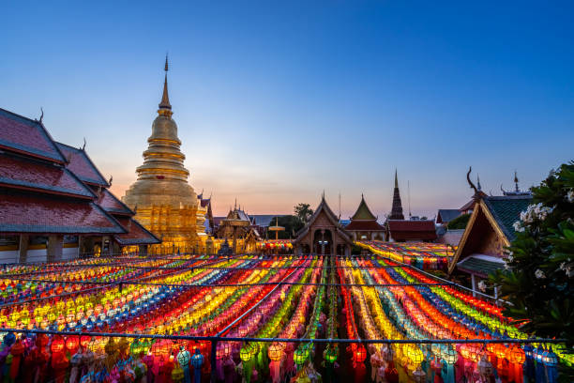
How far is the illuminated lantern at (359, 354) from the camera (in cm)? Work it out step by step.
Edge pixels: (359, 344), (359, 362)
Physical size ~ 26.9 cm
Size in the image = 362 - 344 = 18 px
Focal length ~ 280 px
Depth = focal length * physical size / size in the image = 280 * 26.9 / 18 = 418.4 cm
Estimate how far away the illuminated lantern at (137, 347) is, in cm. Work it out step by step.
Edge pixels: (136, 338), (136, 357)
Physical size ~ 27.1 cm
Size in the image = 357 - 338 = 19 px
Depth = focal length * physical size / size in the image = 280 * 27.1 / 19 = 399.4 cm
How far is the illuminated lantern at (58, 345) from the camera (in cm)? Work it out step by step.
Edge pixels: (57, 335), (57, 352)
Physical size ~ 27.1 cm
Size in the image = 352 - 335 = 17 px
Depth = focal length * physical size / size in the image = 280 * 27.1 / 17 = 446.4 cm
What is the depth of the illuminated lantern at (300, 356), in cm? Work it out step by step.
Edge pixels: (299, 348), (299, 365)
Physical size ~ 22.5 cm
Size in the image = 365 - 348 = 17 px
Depth = focal length * physical size / size in the image = 280 * 22.5 / 17 = 370.6 cm
